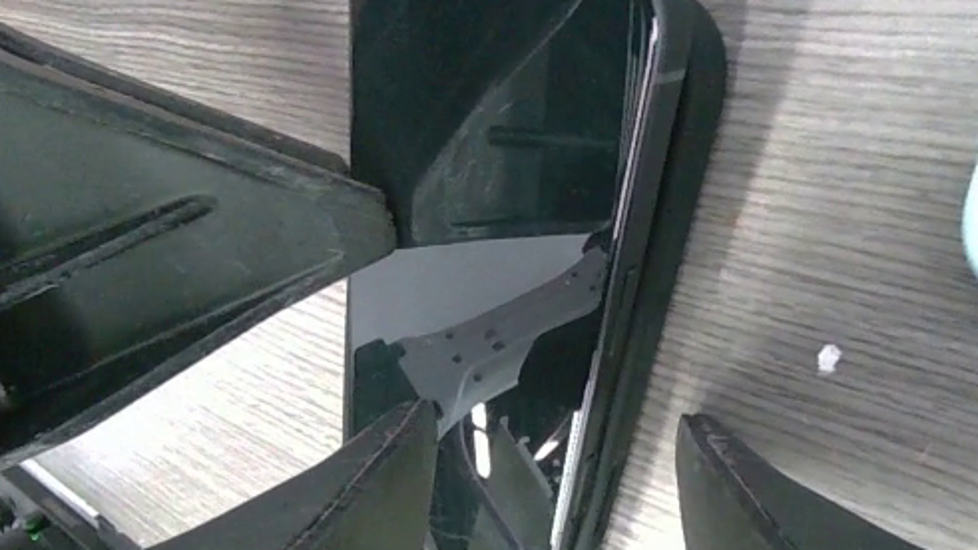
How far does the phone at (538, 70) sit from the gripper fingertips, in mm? Approximately 66 mm.
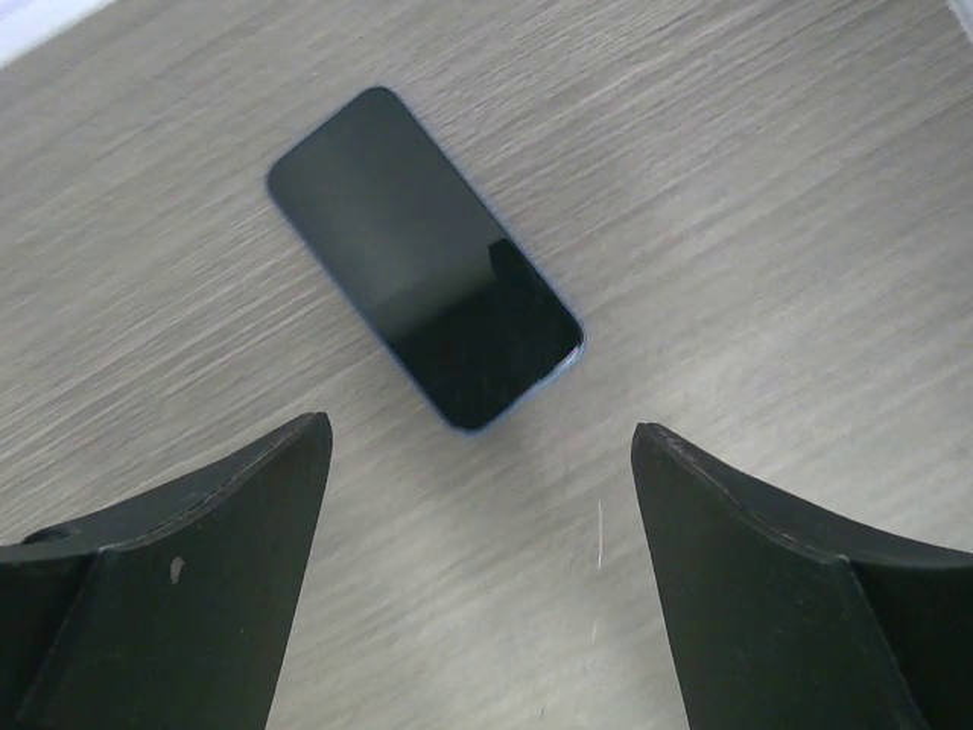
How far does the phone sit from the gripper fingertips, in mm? Approximately 125 mm.
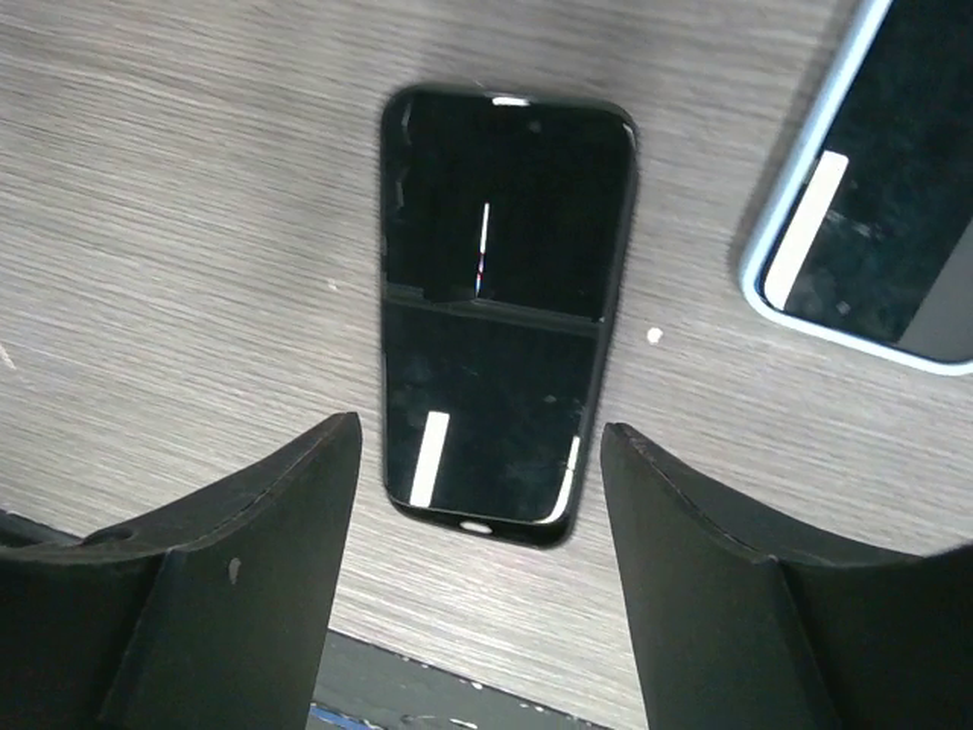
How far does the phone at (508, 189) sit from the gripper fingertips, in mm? Approximately 73 mm.
